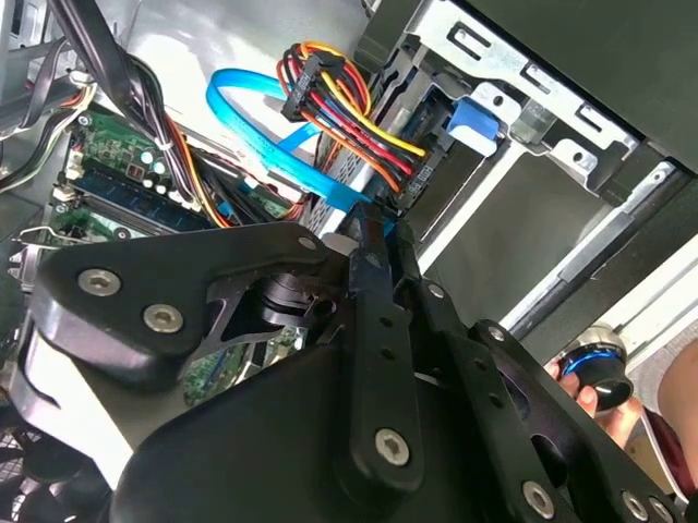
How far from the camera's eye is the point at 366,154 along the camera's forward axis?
148 mm

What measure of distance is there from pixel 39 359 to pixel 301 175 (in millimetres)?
104

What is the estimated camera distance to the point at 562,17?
111 mm

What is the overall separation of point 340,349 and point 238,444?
0.099 feet

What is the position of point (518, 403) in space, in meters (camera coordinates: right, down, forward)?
(0.042, 0.035, 0.105)

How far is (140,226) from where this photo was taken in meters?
0.302

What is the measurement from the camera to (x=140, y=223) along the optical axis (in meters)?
0.297

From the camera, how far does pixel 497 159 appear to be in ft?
0.499

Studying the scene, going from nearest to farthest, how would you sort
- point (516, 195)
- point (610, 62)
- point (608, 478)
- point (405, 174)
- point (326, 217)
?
point (608, 478), point (610, 62), point (405, 174), point (326, 217), point (516, 195)

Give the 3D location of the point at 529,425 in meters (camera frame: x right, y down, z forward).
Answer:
(0.043, 0.039, 0.102)

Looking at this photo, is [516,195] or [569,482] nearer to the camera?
[569,482]

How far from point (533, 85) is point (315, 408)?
109 millimetres

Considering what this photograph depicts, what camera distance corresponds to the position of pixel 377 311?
9.3 centimetres

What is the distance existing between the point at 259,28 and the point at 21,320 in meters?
0.319

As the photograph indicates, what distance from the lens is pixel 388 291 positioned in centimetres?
10.7

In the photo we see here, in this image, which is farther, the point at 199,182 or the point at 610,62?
the point at 199,182

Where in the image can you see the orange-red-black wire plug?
(408, 173)

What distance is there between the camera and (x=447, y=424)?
0.082 metres
